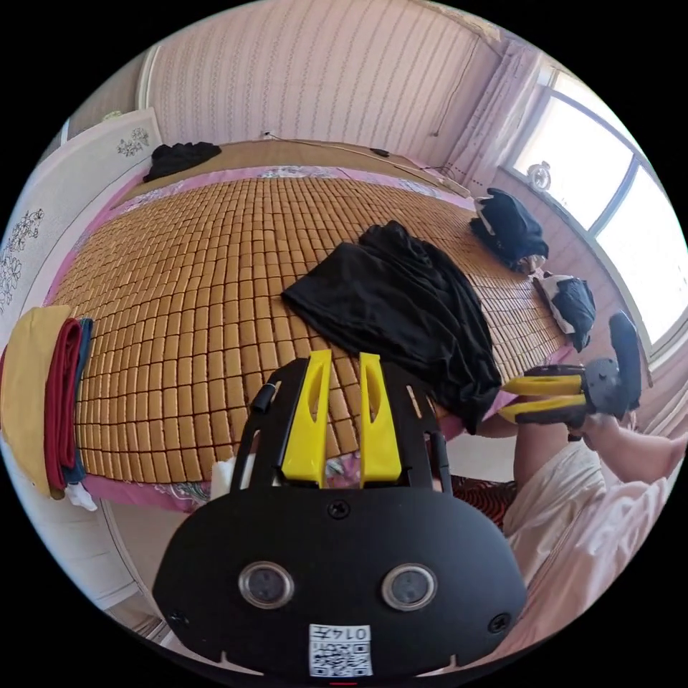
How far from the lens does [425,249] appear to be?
1.448 feet

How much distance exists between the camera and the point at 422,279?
38.2cm

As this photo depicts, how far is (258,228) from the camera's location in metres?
0.369

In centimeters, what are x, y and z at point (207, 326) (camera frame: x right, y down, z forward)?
(-20.6, -3.8, 25.5)

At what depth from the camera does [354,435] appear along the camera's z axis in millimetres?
239

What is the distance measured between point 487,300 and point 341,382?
0.441 m

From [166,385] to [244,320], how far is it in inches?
5.73

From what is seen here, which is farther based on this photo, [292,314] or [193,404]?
[292,314]

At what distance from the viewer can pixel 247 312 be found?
27.5 cm

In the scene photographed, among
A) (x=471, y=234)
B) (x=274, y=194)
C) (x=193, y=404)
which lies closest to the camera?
(x=193, y=404)

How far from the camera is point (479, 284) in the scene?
45.9 centimetres

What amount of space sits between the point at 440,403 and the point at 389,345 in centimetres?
11.8

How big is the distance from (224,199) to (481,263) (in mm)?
813

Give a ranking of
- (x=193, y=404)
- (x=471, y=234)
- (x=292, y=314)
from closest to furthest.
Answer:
(x=193, y=404) → (x=292, y=314) → (x=471, y=234)

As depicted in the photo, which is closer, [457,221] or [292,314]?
[292,314]

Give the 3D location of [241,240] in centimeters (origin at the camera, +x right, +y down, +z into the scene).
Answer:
(-21.8, -23.1, 34.6)

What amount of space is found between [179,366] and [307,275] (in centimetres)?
24.4

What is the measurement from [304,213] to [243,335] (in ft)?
1.215

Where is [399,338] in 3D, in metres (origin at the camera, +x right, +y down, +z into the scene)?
(0.082, -0.021, 0.306)

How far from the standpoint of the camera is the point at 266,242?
0.354m

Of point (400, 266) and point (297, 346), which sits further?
point (400, 266)

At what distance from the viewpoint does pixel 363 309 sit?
314 millimetres

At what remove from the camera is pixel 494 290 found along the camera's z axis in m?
0.474
